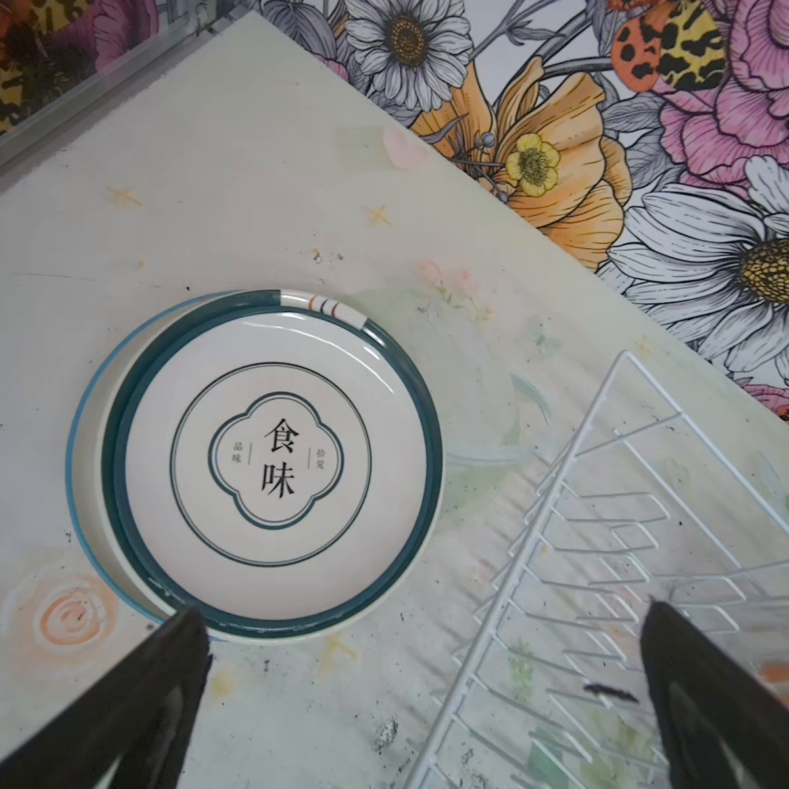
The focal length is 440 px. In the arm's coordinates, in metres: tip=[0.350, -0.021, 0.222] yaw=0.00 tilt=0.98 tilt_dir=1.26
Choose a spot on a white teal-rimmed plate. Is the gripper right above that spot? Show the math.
White teal-rimmed plate: at (256, 445)
Going straight down, the gripper lands at: (288, 620)
Offset right in the image ≈ -0.028 m
Offset up in the image ≈ 0.089 m
Image right, in the arm's axes = (cos(yaw), sin(yaw)) = (cos(0.00), sin(0.00)) = (1.000, 0.000)
Image up, in the arm's axes = (-sin(yaw), cos(yaw)) = (0.000, 1.000)
Move = offset right × image right + offset up × image up = -0.028 × (1.000, 0.000) + 0.089 × (0.000, 1.000) = (-0.028, 0.089) m
Goal = tip + move = (0.350, -0.021) + (-0.028, 0.089) = (0.322, 0.068) m
Distance to move = √((-0.028)² + 0.089²) = 0.093 m
Lined up (within 0.02 m)? 0.093 ≥ 0.02, so no
